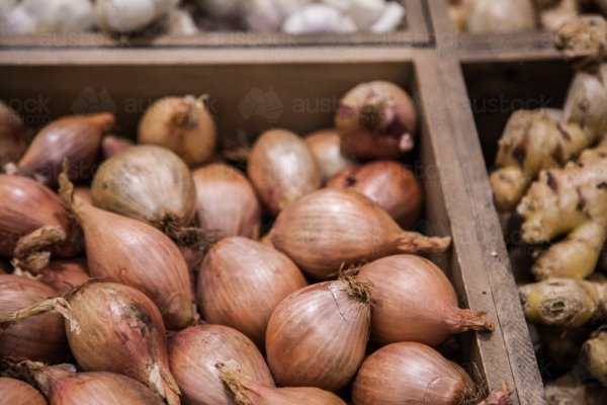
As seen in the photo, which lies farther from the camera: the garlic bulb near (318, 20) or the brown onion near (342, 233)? garlic bulb
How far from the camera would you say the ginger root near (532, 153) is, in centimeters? 55.4
